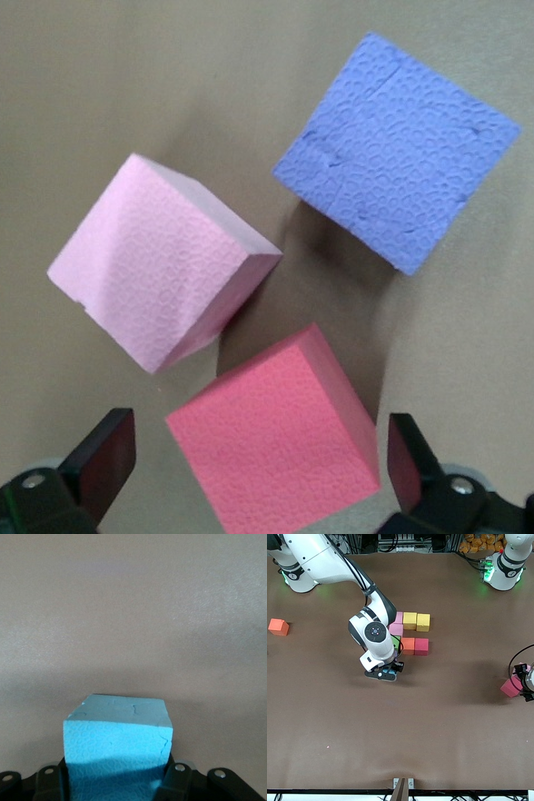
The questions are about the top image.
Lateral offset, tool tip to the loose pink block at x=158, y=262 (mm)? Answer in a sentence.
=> The side-to-side move that centers the gripper on the loose pink block at x=158, y=262 is 38 mm left.
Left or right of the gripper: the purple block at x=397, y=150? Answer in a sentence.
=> The purple block at x=397, y=150 is positioned to the gripper's right.
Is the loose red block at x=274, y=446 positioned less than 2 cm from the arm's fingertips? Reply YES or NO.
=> YES.
